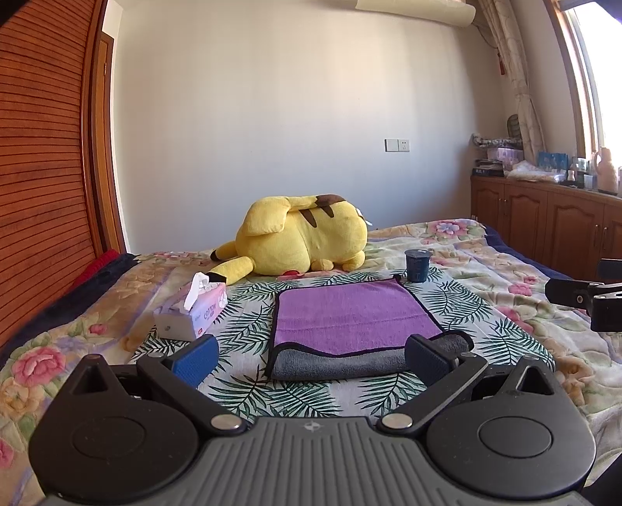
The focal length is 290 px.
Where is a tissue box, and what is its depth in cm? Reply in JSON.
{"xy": [178, 324], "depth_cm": 45.7}
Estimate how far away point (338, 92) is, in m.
1.589
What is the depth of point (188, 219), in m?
1.776
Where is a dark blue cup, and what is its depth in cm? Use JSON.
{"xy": [418, 259], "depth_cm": 63.8}
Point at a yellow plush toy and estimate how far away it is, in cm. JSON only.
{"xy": [283, 234], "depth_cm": 78.6}
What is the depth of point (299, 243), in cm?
80.4
